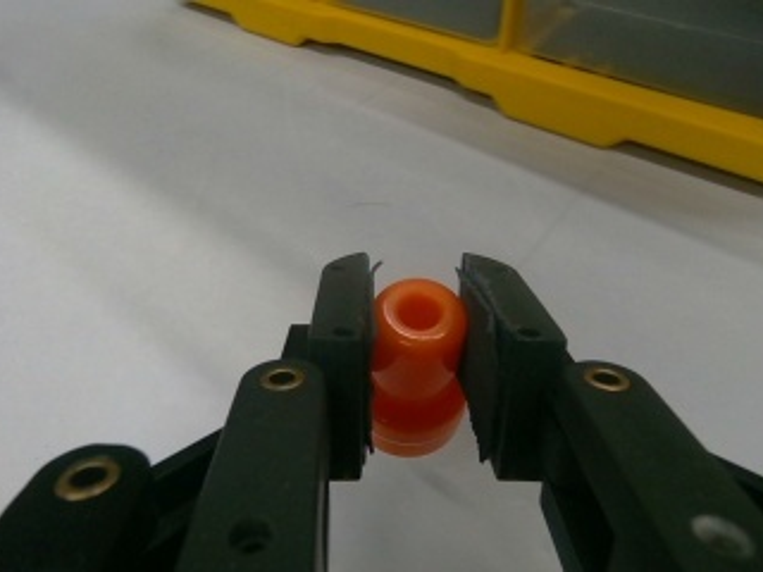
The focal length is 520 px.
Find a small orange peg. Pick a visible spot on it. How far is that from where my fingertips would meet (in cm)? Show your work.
Where the fingertips would meet: at (414, 315), depth ≈ 11.2 cm
Small orange peg: at (418, 406), depth ≈ 9.7 cm
Ahead = object depth − fingertip depth = 9.7 − 11.2 = -1.5 cm
Right of the fingertips ≈ 0.0 cm
Down from the fingertips ≈ 1.6 cm
Straight-line distance = √(ahead² + right² + down²) = √((-1.5)² + 0.0² + 1.6²) = 2.2 cm
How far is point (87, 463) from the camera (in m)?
0.060
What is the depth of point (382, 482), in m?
0.138
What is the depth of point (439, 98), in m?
0.267
